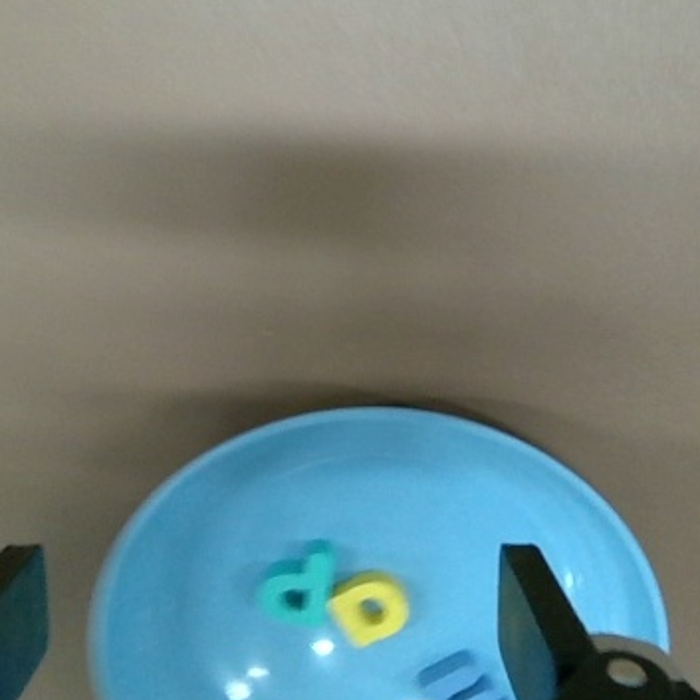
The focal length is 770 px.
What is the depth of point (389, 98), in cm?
23.7
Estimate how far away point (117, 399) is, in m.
0.27
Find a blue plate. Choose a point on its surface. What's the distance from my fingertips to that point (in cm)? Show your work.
Where the fingertips would meet: at (275, 560), depth ≈ 16.4 cm
Blue plate: at (359, 498), depth ≈ 27.0 cm
Ahead = object depth - fingertip depth = 27.0 - 16.4 = 10.6 cm
Right of the fingertips ≈ 2.3 cm
Down from the fingertips ≈ 1.8 cm
Straight-line distance = √(ahead² + right² + down²) = √(10.6² + 2.3² + 1.8²) = 11.0 cm
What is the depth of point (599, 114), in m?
0.23
